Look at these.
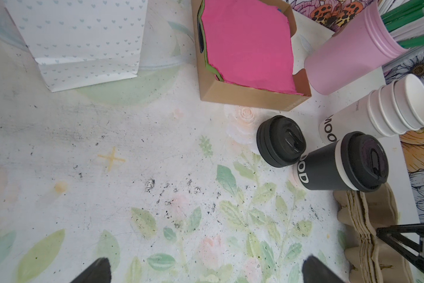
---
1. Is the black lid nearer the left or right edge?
Right
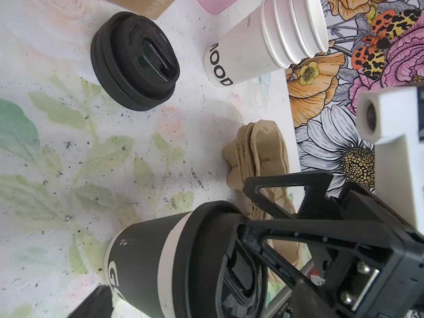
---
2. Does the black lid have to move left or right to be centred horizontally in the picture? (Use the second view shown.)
Right
